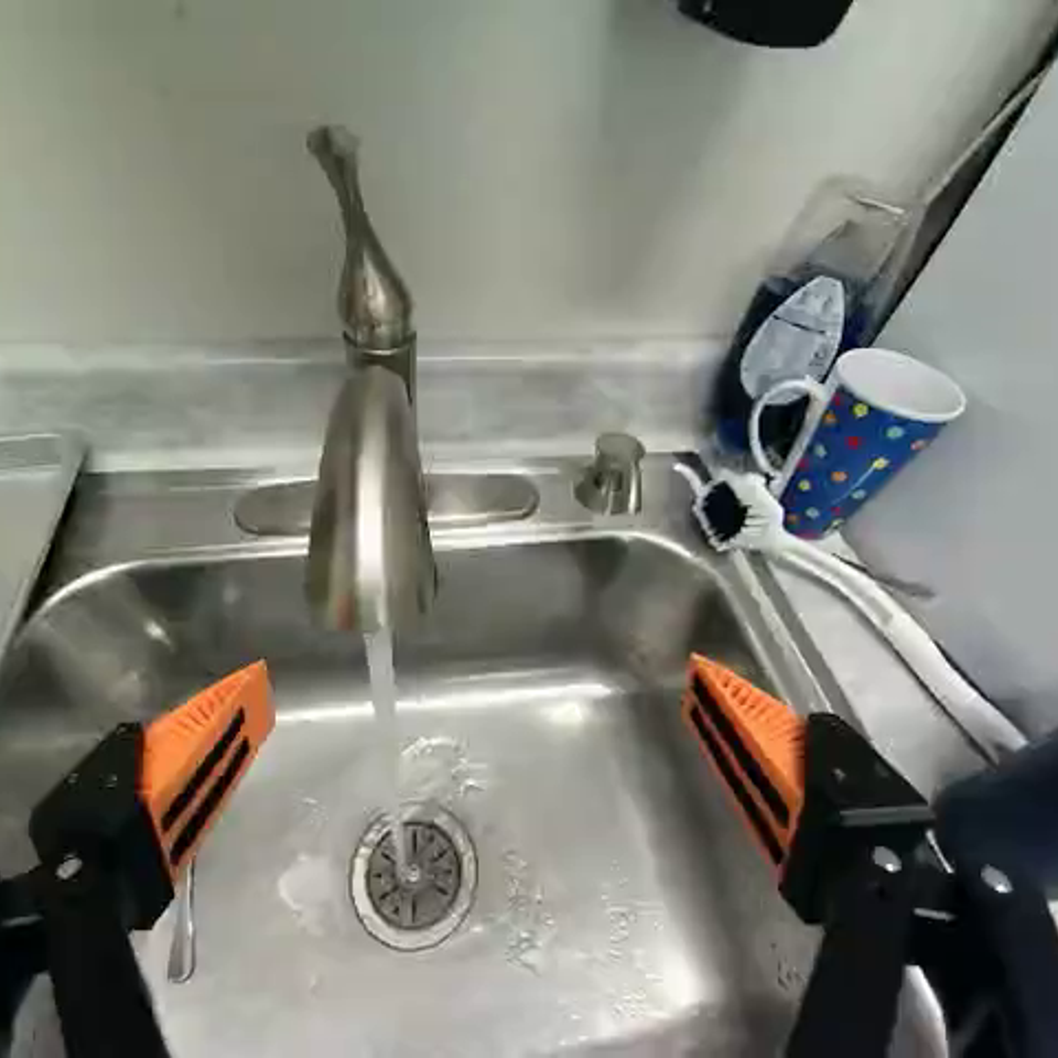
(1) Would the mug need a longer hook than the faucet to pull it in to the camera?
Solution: yes
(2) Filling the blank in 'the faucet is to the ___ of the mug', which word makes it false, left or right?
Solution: right
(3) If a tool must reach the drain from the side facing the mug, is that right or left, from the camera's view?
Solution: right
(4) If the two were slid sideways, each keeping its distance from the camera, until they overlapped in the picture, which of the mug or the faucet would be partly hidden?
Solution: the mug
